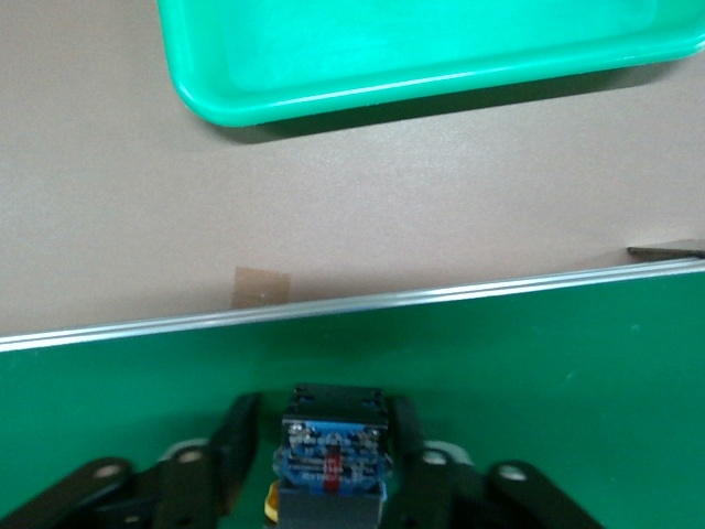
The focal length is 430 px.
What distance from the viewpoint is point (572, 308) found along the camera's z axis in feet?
0.492

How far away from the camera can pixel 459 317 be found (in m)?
0.152

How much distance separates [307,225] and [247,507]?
0.129 metres

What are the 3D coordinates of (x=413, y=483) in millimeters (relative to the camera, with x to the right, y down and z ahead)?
(14, 52, 102)

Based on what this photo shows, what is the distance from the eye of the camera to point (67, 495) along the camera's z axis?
99 mm

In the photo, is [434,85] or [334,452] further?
[434,85]

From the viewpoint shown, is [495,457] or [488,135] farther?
[488,135]

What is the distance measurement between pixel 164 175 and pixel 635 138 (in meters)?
0.240

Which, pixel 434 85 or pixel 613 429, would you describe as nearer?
pixel 613 429

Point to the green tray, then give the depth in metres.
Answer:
(420, 43), 0.209 metres

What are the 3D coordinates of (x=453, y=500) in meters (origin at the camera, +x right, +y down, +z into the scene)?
(0.023, 0.055, 0.100)

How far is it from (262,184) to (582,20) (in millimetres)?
177

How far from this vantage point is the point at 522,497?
97mm

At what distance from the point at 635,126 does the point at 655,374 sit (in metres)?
0.128

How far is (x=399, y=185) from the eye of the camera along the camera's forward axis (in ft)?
0.714

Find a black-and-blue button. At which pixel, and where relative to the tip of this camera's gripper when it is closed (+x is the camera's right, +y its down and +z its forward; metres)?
[329, 446], offset (0.003, -0.004, -0.032)

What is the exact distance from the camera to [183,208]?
0.726ft

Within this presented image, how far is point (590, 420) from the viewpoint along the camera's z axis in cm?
15.4

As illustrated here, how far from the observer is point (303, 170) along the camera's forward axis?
0.218 metres
